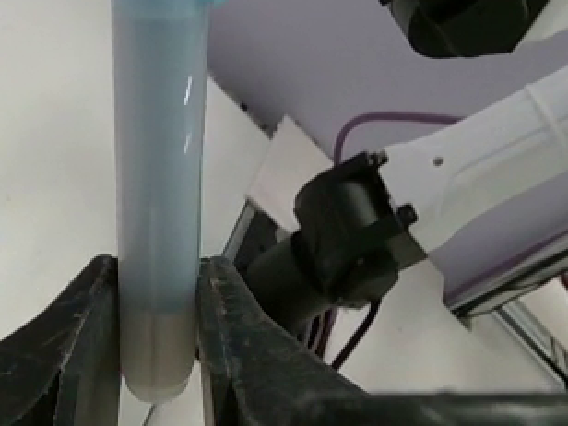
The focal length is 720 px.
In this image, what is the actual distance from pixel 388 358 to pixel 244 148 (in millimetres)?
242

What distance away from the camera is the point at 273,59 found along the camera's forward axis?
78.5 centimetres

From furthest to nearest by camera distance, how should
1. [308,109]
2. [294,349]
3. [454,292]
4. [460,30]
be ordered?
[454,292], [308,109], [460,30], [294,349]

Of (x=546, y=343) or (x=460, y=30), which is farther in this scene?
(x=546, y=343)

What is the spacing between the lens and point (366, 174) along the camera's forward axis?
1.642ft

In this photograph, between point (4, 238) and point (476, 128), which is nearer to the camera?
point (4, 238)

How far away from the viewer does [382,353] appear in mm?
692

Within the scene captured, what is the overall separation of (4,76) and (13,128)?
0.157 feet

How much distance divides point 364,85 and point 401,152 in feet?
0.999

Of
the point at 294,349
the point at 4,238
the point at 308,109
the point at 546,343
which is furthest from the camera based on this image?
the point at 546,343

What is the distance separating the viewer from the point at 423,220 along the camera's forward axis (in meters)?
0.482

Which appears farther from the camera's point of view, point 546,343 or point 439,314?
point 546,343

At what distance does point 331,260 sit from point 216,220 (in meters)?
0.144

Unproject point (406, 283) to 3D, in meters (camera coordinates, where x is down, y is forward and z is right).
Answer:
(0.077, 0.822, 0.133)

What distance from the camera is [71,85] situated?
1.814 feet

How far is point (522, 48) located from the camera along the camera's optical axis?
2.440ft

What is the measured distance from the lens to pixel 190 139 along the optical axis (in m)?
0.115

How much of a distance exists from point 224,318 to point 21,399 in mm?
37

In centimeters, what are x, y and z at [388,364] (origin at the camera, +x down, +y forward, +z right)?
(13.9, 68.7, 9.4)

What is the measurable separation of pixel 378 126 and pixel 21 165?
44.7 centimetres

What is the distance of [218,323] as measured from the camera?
0.336ft

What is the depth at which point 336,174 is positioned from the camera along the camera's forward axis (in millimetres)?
506

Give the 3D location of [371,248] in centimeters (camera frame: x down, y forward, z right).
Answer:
(2.3, 48.7, 5.6)
